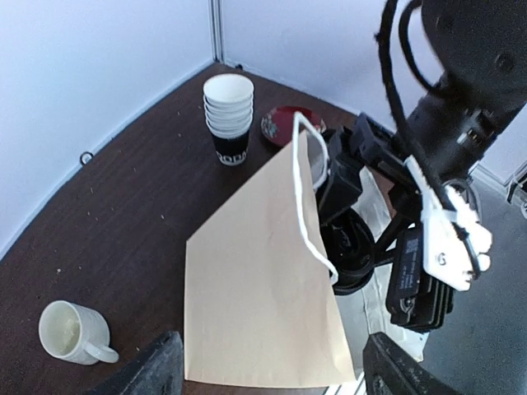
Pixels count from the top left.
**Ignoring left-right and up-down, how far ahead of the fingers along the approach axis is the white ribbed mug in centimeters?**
~17.6 cm

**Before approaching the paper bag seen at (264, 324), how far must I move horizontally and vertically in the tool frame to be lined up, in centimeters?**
0.7 cm left, then 9.8 cm down

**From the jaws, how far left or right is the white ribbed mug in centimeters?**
33.7 cm left

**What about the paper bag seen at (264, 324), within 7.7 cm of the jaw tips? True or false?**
false

